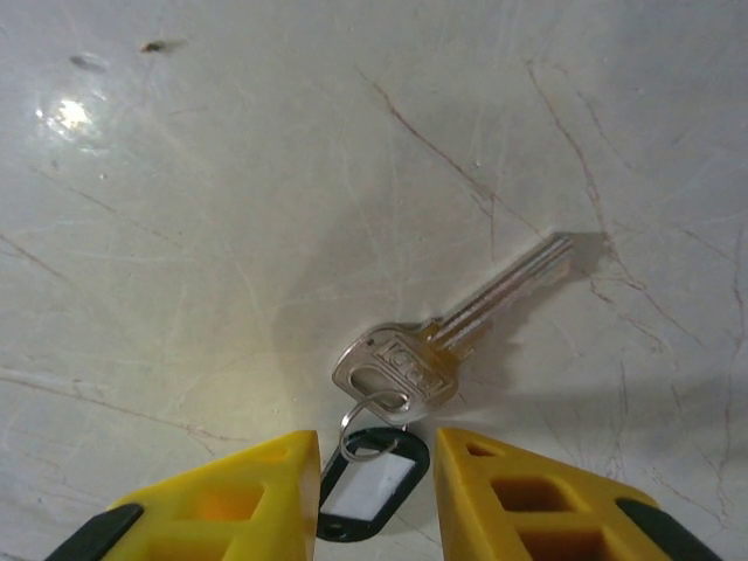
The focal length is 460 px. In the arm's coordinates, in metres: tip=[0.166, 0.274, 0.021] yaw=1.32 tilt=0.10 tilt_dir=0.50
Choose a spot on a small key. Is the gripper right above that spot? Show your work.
Small key: at (406, 359)
Going straight down, the gripper lands at: (372, 418)
Gap right in the image ≈ 0.007 m
Gap up in the image ≈ 0.017 m
Image right, in the arm's axes = (cos(yaw), sin(yaw)) = (cos(1.32), sin(1.32)) = (0.248, 0.969)
Image up, in the arm's axes = (-sin(yaw), cos(yaw)) = (-0.969, 0.248)
Move = gap right * image right + gap up * image up = 0.007 * (0.248, 0.969) + 0.017 * (-0.969, 0.248) = (-0.015, 0.011) m
New position = tip + move = (0.166, 0.274) + (-0.015, 0.011) = (0.151, 0.285) m
Length of the move = sqrt((-0.015)^2 + 0.011^2) = 0.019 m
Lined up (within 0.02 m)? 0.019 < 0.02, so yes
